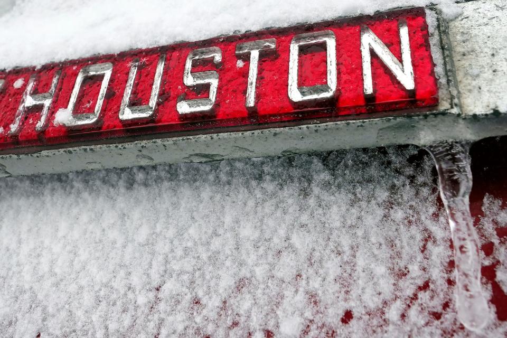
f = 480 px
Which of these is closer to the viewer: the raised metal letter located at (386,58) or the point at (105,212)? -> raised metal letter located at (386,58)
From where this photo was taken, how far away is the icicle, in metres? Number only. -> 0.174
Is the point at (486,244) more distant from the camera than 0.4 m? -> No
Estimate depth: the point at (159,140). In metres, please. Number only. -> 0.191
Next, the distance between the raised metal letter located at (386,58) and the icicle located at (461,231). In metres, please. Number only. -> 0.069
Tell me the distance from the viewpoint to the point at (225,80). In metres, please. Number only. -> 0.195
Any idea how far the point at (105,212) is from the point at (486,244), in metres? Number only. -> 0.163
